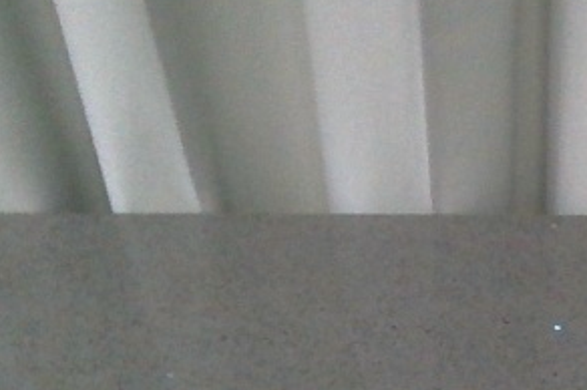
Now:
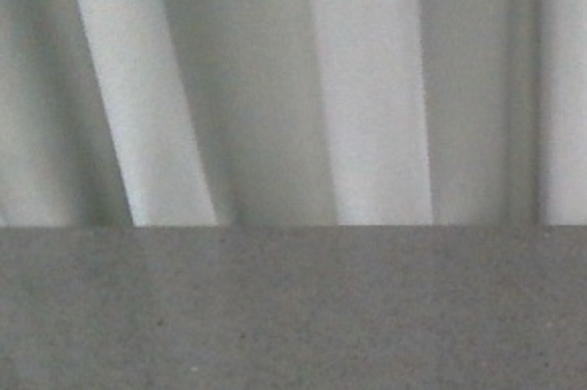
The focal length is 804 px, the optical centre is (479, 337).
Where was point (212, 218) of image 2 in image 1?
[195, 204]
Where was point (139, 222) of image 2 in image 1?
[118, 208]
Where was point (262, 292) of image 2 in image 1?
[247, 288]
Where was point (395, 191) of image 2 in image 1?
[391, 177]
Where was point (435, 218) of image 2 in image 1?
[434, 206]
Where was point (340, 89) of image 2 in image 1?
[333, 67]
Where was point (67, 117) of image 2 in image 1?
[39, 95]
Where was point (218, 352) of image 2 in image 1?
[196, 356]
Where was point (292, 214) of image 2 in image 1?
[282, 201]
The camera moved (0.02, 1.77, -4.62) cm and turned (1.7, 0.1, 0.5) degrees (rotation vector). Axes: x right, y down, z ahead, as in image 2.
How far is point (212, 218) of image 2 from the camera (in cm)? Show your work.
Same point in image 1: (195, 204)
Lens distortion: small
Without the rotation = (195, 204) rotated by (-1.7, -0.1, -0.5) degrees = (194, 231)
Shift in x = 194 - 212 = -18 px
Pixels from centre = 194 - 479 = -285 px
Depth = (focal length × move right - pixels from centre × move ahead) / shift = (804 × 0.02 - (-285) × (-4.62)) / (-18) = (16.08 - 1316.7) / (-18) = -1300.62 / (-18) = 72.3 cm
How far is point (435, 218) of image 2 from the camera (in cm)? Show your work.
Same point in image 1: (434, 206)
Lens distortion: small
Without the rotation = (434, 206) rotated by (-1.7, -0.1, -0.5) degrees = (432, 231)
Shift in y = 231 - 218 = 13 px
Pixels from centre = 231 - 337 = -106 px
Depth = (focal length × move down - pixels from centre × move ahead) / shift = (804 × 1.77 - (-106) × (-4.62)) / 13 = (1423.08 - 489.72) / 13 = 933.36 / 13 = 71.8 cm
